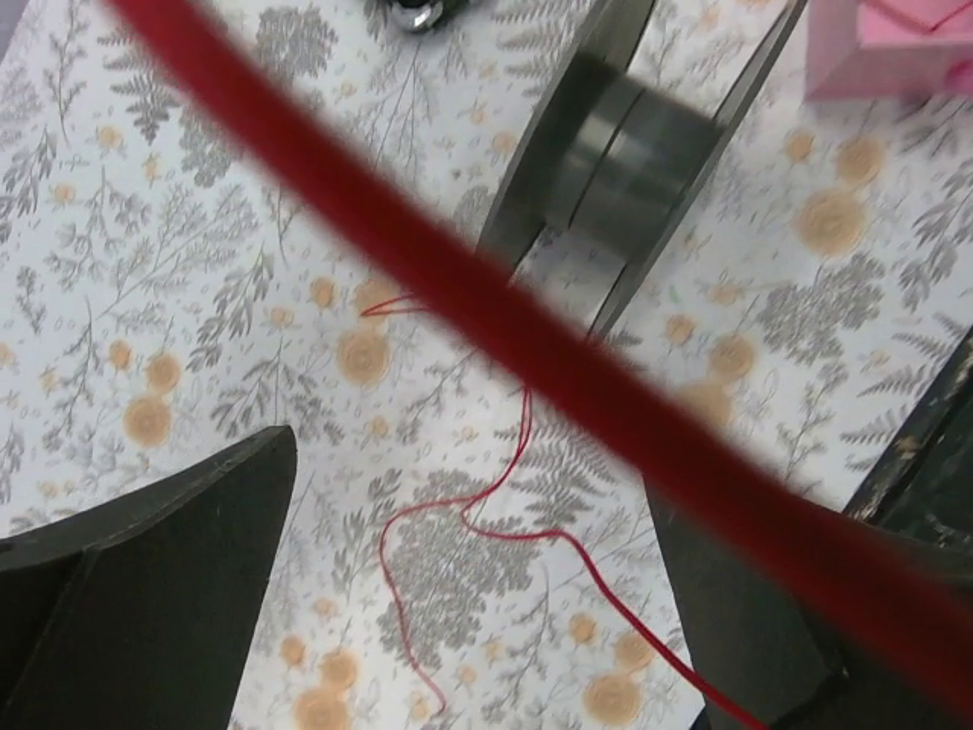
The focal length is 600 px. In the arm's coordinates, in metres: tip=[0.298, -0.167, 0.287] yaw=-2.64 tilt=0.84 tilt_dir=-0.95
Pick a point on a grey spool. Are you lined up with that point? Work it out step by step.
Grey spool: pixel (613, 160)
Where the gripper would land if lowered vertically: (528, 379)
Gap right in the picture ≈ 0.045 m
Gap up in the picture ≈ 0.107 m
Picture right, in the arm's axes = (cos(yaw), sin(yaw)) = (cos(-2.64), sin(-2.64)) = (-0.877, -0.481)
Picture up, in the arm's axes = (-sin(yaw), cos(yaw)) = (0.481, -0.877)
Move = gap right · picture right + gap up · picture up = 0.045 · (-0.877, -0.481) + 0.107 · (0.481, -0.877) = (0.012, -0.115) m
New position = tip + move = (0.298, -0.167) + (0.012, -0.115) = (0.310, -0.282) m
Distance to move = √(0.012² + (-0.115)²) = 0.116 m
Lined up (within 0.02 m)? 0.116 ≥ 0.02, so no
